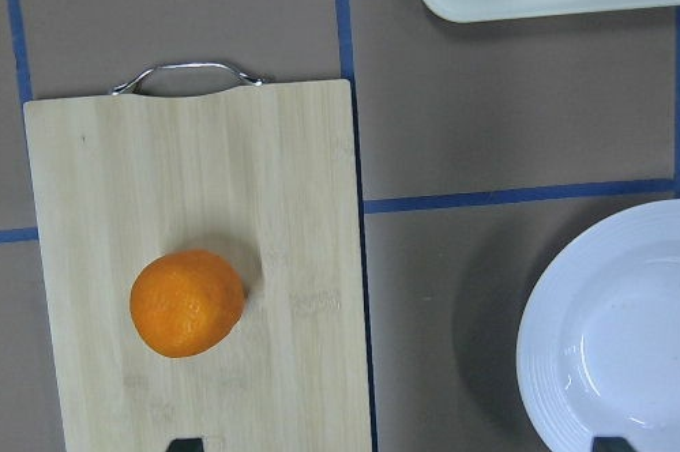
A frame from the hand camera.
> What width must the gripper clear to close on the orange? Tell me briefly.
I'd estimate 0.075 m.
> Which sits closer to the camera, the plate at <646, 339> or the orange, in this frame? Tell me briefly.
The orange is closest.
